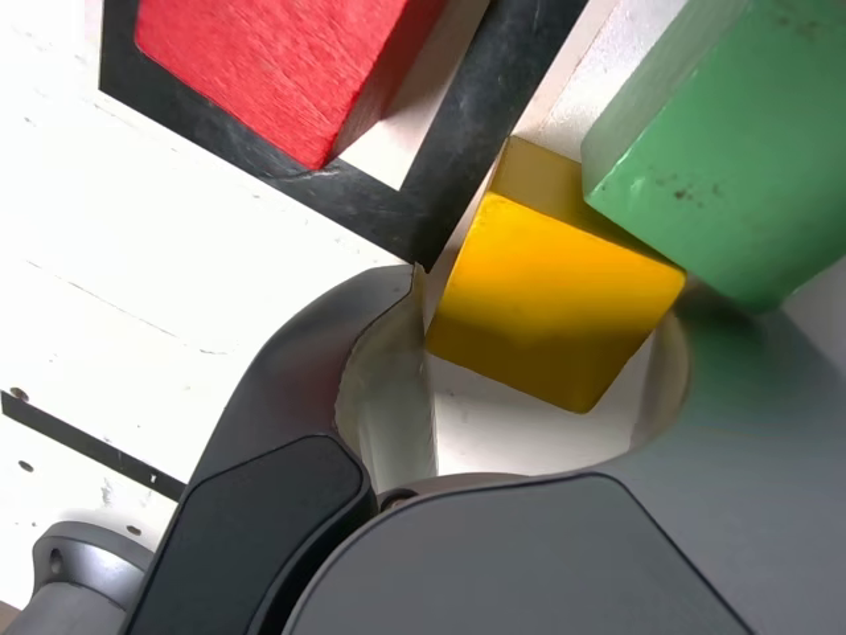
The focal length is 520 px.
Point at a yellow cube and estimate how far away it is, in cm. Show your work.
Position in the image: (557, 296)
Edge pixels: (465, 241), (655, 324)
Apparent size = √((655 − 465)² + (324 − 241)²) = 207 px
Real size ≈ 3.7 cm
Distance = focal length × real size ÷ apparent size = 520 × 3.7 ÷ 207 = 9.3 cm
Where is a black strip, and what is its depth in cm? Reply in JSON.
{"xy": [19, 410], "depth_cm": 24.9}
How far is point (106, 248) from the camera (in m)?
0.18
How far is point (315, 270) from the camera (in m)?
0.16
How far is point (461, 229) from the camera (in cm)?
14.1
